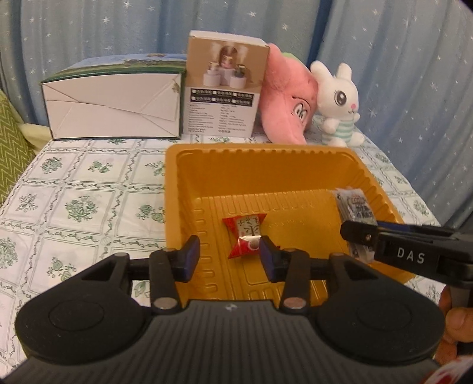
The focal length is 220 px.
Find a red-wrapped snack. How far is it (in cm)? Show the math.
Pixel: (245, 227)
Endpoints: (244, 215), (249, 254)
Size in pixels = √((249 - 244)² + (254 - 215)²) = 39 px
True size ≈ 4.2 cm
Distance from the camera = focal length × true size / size in pixels = 220 × 4.2 / 39 = 23.7 cm
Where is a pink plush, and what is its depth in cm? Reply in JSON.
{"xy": [288, 102], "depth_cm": 38.3}
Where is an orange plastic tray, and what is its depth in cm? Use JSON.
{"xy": [212, 182], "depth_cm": 27.3}
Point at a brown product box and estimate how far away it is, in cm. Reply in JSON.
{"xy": [225, 66], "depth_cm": 32.2}
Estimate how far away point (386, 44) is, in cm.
45.8
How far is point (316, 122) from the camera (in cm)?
52.0
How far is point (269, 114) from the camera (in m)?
0.393
